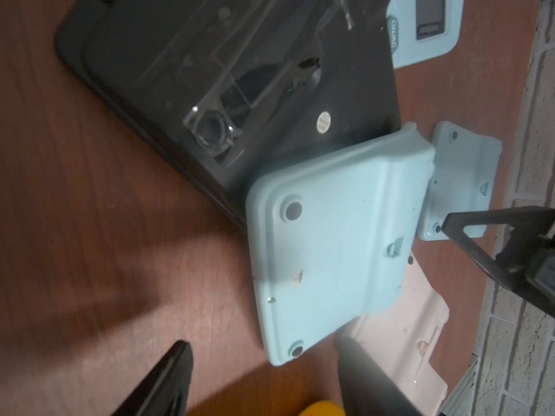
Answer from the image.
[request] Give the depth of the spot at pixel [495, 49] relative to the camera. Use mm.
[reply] It's about 339mm away.
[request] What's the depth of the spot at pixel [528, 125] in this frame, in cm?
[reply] 49.8cm or so.
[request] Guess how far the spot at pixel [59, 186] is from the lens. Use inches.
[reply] Roughly 3.2in from the viewpoint.
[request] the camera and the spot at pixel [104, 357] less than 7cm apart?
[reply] no
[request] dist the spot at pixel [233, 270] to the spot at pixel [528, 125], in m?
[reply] About 0.670m, straight-line.
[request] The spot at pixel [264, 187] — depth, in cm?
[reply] Roughly 9.9cm.
